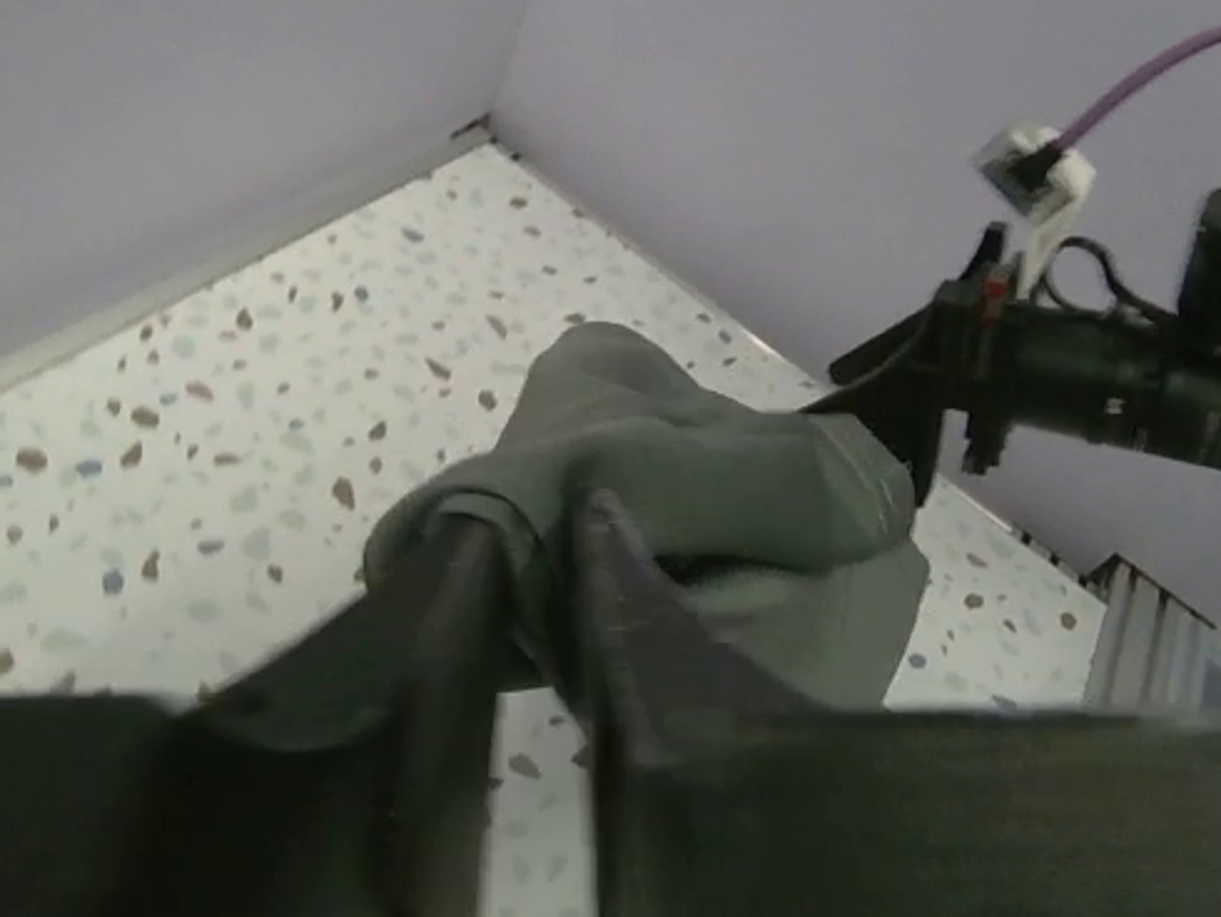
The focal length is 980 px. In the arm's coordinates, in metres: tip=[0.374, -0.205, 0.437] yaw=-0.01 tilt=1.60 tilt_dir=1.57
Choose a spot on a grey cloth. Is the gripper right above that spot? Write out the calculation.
Grey cloth: pixel (781, 514)
Going straight down, the gripper lands at: (540, 502)
Gap right in the picture ≈ 0.042 m
Gap up in the picture ≈ 0.007 m
Picture right, in the arm's axes = (cos(yaw), sin(yaw)) = (cos(-0.01), sin(-0.01)) = (1.000, -0.010)
Picture up, in the arm's axes = (-sin(yaw), cos(yaw)) = (0.010, 1.000)
Move = gap right × picture right + gap up × picture up = 0.042 × (1.000, -0.010) + 0.007 × (0.010, 1.000) = (0.042, 0.007) m
New position = tip + move = (0.374, -0.205) + (0.042, 0.007) = (0.416, -0.198) m
Distance to move = √(0.042² + 0.007²) = 0.043 m
Lined up (within 0.02 m)? 0.043 ≥ 0.02, so no
